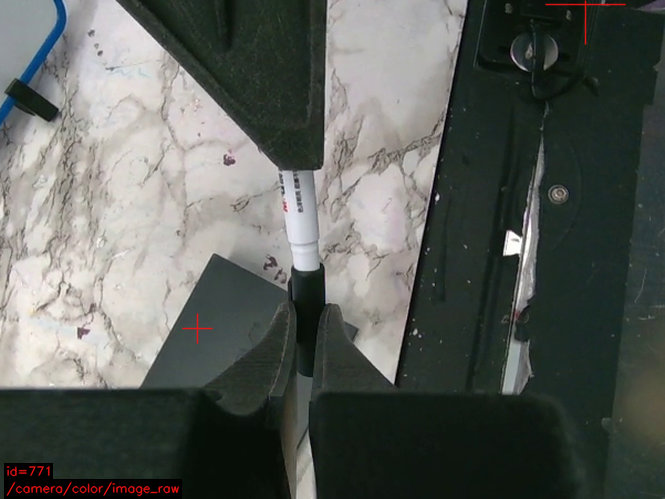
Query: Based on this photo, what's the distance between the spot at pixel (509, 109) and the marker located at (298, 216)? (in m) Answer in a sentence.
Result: The actual distance between the spot at pixel (509, 109) and the marker located at (298, 216) is close to 0.223 m.
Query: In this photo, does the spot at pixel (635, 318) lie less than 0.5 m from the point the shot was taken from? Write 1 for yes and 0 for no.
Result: 1
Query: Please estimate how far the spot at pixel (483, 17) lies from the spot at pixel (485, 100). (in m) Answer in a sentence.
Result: From the spot at pixel (483, 17) to the spot at pixel (485, 100) it is 0.061 m.
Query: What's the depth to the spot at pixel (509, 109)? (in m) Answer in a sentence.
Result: The spot at pixel (509, 109) is at a depth of 0.289 m.
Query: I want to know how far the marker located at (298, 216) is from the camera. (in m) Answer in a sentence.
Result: The camera is separated from the marker located at (298, 216) by 0.127 m.
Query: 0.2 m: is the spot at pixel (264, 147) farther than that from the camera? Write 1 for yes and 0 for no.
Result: 0
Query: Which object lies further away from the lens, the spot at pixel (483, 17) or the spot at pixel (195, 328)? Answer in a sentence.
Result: Comparing the spot at pixel (483, 17) with the spot at pixel (195, 328), the object at greater depth is the spot at pixel (483, 17).
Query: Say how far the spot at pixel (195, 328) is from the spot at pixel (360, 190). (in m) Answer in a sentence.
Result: distance from the spot at pixel (195, 328) to the spot at pixel (360, 190) is roughly 0.136 m
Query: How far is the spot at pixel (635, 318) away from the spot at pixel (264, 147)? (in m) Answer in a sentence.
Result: distance from the spot at pixel (635, 318) to the spot at pixel (264, 147) is roughly 0.254 m
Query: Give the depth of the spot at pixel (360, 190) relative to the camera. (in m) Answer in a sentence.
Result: The scene depth at the spot at pixel (360, 190) is 0.289 m.
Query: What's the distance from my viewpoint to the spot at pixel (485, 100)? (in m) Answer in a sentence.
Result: The depth of the spot at pixel (485, 100) is 0.292 m.
